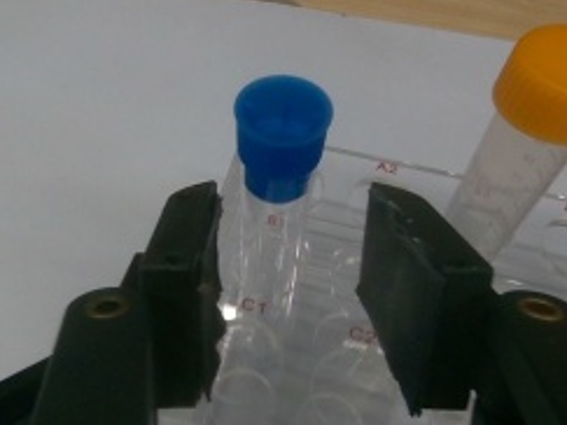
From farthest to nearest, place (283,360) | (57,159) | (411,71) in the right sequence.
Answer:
(411,71) → (57,159) → (283,360)

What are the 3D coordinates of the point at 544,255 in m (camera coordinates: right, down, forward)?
(0.064, 0.011, 0.131)

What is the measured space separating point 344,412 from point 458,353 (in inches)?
3.85

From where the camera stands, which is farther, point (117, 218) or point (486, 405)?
point (117, 218)

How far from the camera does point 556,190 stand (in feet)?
0.75

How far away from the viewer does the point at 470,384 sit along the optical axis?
0.260 feet

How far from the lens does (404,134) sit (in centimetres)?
24.1

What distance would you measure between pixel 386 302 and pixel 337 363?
86 millimetres

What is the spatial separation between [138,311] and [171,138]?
174 millimetres

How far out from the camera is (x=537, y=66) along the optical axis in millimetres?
88

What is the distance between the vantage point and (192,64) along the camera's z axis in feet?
0.85

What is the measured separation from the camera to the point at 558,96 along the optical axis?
8.6cm

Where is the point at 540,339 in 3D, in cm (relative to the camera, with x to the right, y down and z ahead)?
(3.1, 1.5, 6.5)

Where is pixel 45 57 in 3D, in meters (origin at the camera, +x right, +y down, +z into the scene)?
(-0.126, -0.082, 0.257)

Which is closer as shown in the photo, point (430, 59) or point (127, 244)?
point (127, 244)

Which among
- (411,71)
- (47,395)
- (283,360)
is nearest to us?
(47,395)

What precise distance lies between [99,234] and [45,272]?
25 mm

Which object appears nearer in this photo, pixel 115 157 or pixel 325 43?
pixel 115 157

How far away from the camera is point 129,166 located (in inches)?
8.69

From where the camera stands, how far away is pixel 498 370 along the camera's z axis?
0.07 meters

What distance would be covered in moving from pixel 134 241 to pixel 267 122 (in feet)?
0.46

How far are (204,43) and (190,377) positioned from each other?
8.96 inches

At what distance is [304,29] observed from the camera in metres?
0.28
